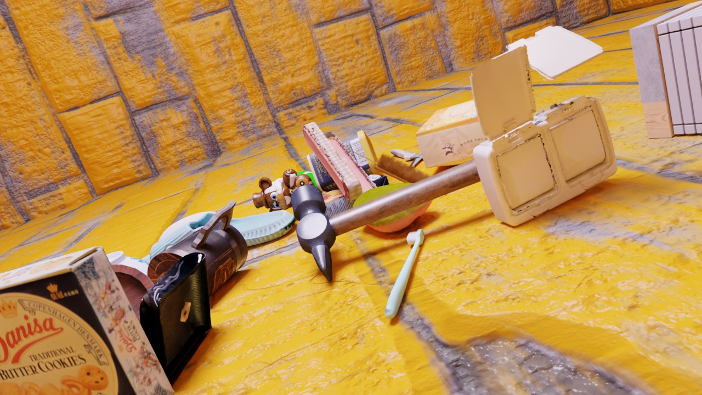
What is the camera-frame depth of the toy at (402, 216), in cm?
65.7
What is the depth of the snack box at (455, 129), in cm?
86.8
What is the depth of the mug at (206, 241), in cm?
63.4
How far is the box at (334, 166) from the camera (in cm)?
76.1
